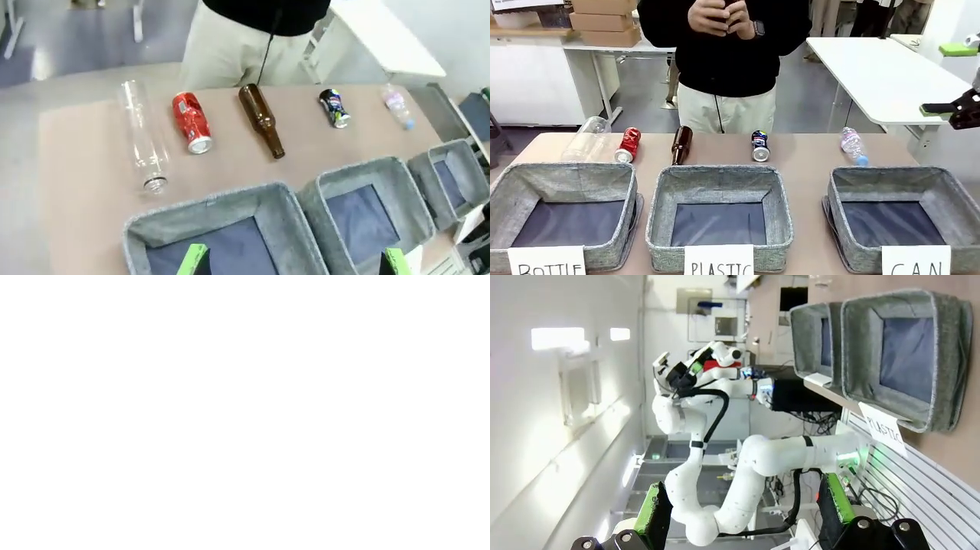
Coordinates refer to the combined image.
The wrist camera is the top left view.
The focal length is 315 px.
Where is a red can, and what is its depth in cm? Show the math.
Pixel: (192, 120)
Endpoints: (178, 129), (205, 116)
Apparent span = sqrt((205 - 178)^2 + (129 - 116)^2) = 30 px
True span ≈ 6.0 cm
Distance from the camera = focal length * true span / apparent span = 315 * 6.0 / 30 = 63.0 cm
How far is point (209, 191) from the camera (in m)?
0.60
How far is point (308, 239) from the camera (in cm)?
51.9
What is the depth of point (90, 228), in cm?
47.1
